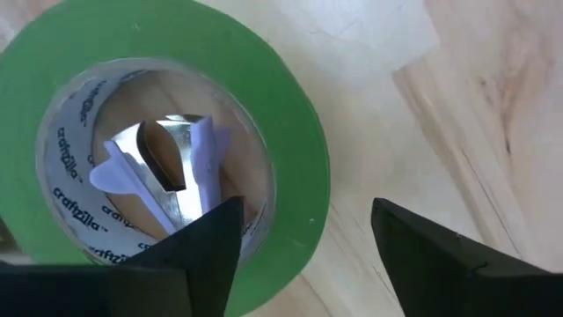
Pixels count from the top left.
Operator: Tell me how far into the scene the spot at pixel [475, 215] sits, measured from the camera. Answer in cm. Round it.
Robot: Seen from the camera, the spot at pixel [475, 215] lies at a depth of 12cm.
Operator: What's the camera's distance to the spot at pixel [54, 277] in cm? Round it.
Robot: The spot at pixel [54, 277] has a depth from the camera of 3cm.
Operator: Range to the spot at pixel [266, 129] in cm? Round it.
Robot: The camera sees the spot at pixel [266, 129] at a depth of 9cm.
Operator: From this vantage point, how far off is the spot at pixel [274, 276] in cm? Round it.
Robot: The depth of the spot at pixel [274, 276] is 11cm.
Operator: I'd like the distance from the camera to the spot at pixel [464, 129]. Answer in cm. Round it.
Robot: The distance from the camera to the spot at pixel [464, 129] is 11cm.
